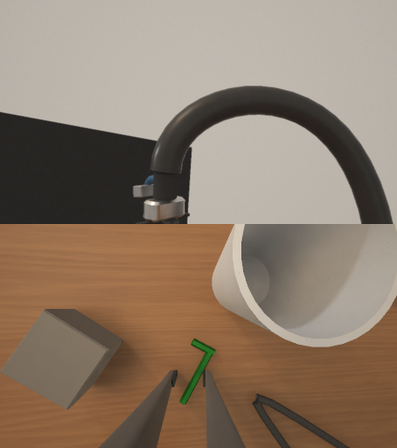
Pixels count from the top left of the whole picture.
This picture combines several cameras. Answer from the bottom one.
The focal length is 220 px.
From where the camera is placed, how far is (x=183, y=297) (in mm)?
163

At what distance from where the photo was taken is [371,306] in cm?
8.6

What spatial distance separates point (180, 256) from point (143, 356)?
78mm

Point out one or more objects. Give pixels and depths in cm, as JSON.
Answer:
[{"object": "cup", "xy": [313, 253], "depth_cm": 11.8}, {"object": "hex key", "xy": [198, 370], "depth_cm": 16.7}, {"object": "cube", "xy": [62, 355], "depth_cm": 12.1}]

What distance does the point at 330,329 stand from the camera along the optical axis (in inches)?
3.51

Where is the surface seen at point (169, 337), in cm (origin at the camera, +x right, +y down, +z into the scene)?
(-2.1, 0.0, 16.6)

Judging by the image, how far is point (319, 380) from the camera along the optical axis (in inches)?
7.31

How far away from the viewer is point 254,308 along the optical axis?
0.076 metres

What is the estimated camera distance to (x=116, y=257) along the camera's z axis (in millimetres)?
154

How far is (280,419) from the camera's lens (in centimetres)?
18.6

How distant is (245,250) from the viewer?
0.153 m

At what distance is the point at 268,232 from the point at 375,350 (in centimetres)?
14.6

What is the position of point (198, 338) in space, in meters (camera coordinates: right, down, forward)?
(0.000, 0.001, 0.169)

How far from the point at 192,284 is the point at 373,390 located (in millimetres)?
179
